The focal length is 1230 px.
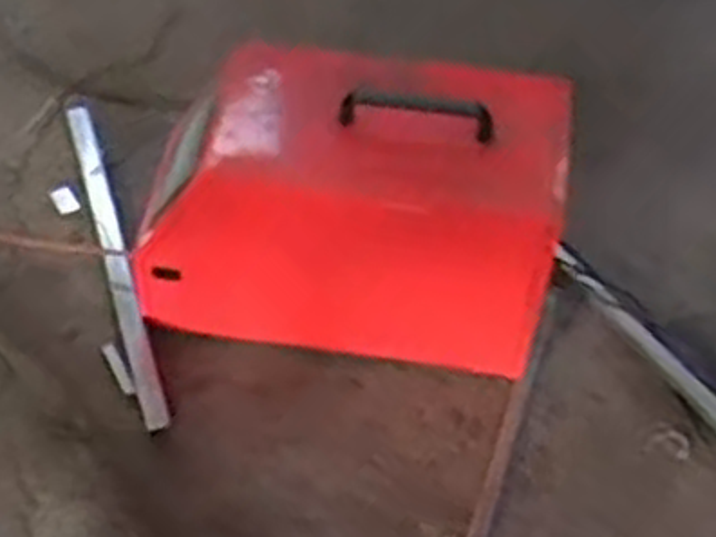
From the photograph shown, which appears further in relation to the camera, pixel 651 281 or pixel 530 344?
pixel 651 281

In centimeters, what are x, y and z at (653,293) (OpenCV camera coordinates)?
(45.2, 4.0, 191.2)

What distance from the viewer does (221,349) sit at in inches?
69.61

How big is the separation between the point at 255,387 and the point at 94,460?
243 millimetres

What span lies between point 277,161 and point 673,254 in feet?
2.21

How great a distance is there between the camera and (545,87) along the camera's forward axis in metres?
1.60

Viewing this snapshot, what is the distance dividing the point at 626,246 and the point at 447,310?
14.53 inches

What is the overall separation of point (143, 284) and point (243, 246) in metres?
0.19

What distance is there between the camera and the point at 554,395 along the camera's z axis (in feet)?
5.84

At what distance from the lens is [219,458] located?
5.406ft

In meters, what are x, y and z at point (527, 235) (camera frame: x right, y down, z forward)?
(0.213, -0.040, 1.576)

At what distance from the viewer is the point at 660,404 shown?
5.777 feet

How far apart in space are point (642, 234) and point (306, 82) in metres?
0.62

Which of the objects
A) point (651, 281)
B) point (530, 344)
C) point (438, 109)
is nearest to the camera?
point (438, 109)

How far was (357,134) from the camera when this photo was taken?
1.58m

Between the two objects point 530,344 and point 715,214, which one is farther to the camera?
point 715,214

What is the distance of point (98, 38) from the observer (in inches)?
88.45

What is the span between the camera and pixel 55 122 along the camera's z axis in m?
2.07

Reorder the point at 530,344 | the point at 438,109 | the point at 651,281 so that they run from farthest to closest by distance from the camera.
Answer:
the point at 651,281 → the point at 530,344 → the point at 438,109

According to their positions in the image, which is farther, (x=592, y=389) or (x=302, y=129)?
(x=592, y=389)

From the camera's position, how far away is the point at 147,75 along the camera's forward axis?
225.2 cm

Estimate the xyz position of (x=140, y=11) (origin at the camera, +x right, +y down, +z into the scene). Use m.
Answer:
(-0.409, -0.480, 2.310)

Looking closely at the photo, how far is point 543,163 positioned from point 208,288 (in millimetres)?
512
